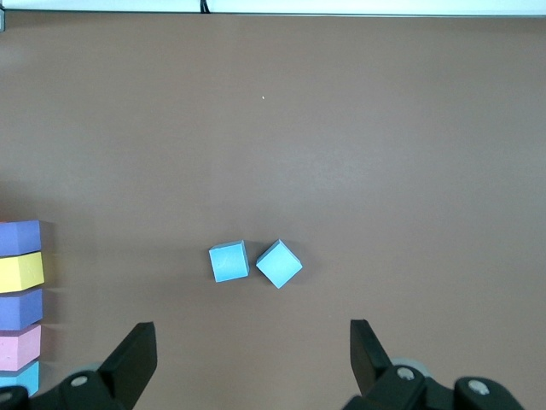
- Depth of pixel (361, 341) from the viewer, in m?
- Approximately 0.129 metres.
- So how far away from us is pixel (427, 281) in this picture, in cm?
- Looks like 65.2 centimetres.
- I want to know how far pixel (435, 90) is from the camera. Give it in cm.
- That's 64.1 centimetres.
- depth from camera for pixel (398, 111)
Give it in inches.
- Approximately 25.3 inches.
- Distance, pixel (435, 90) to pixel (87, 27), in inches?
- Straight line: 27.2 inches.
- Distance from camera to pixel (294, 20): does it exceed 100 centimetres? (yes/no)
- no
